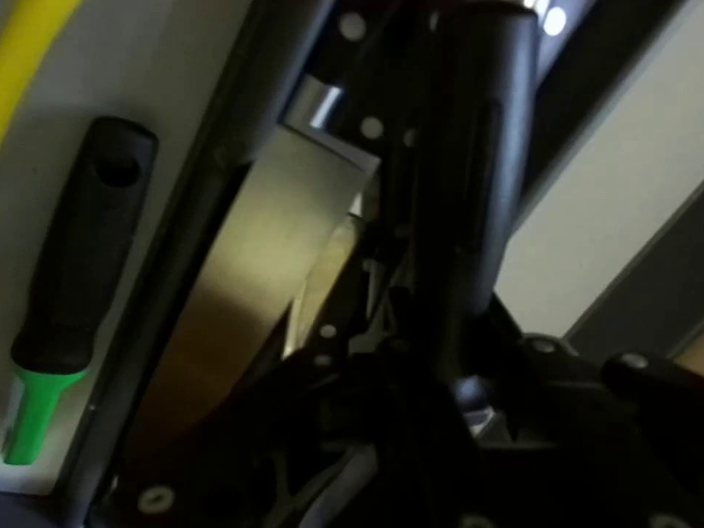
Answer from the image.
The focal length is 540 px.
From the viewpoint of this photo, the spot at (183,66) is 19 centimeters away.
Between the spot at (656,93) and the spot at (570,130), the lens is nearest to the spot at (570,130).
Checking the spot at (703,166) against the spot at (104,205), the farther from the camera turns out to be the spot at (703,166).
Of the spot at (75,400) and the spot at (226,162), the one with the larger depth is the spot at (75,400).
